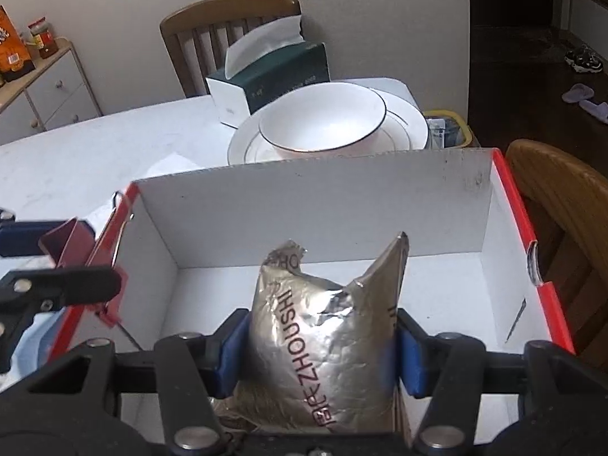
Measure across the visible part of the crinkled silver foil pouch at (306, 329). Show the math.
Real size ≈ 4.1 cm
Edges: (250, 325), (393, 336)
Size in pixels = √((393 − 250)² + (336 − 325)²) = 143 px
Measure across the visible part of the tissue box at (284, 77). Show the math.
Real size ≈ 16.2 cm
Edges: (214, 103), (326, 63)
Size in pixels = √((326 − 214)² + (103 − 63)²) = 119 px
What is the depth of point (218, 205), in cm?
32.0
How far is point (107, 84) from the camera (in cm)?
128.2
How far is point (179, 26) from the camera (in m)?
1.11
